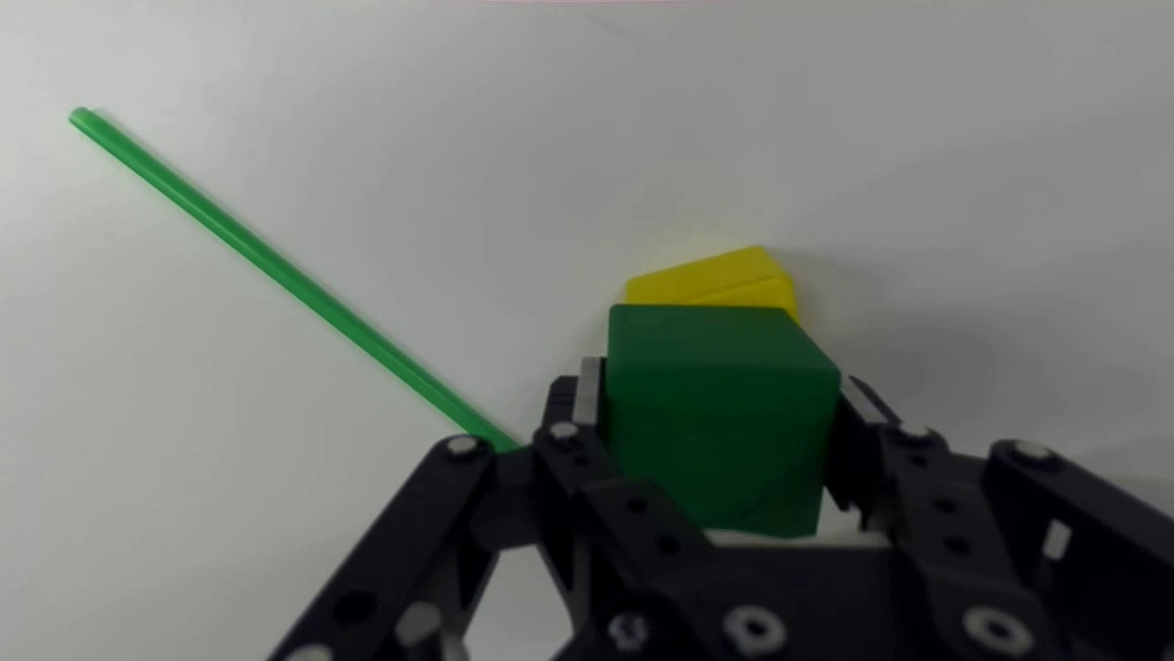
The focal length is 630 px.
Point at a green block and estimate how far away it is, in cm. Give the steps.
Position in the image: (721, 413)
Edge pixels: (608, 410), (829, 425)
Size in pixels = √((829 − 608)² + (425 − 410)²) = 222 px
Real size ≈ 5.1 cm
Distance = focal length × real size ÷ size in pixels = 630 × 5.1 ÷ 222 = 14.5 cm
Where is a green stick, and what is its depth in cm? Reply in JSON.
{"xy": [295, 281], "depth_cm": 23.9}
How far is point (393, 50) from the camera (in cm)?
21.2
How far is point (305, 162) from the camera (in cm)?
22.8
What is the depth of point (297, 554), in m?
0.285
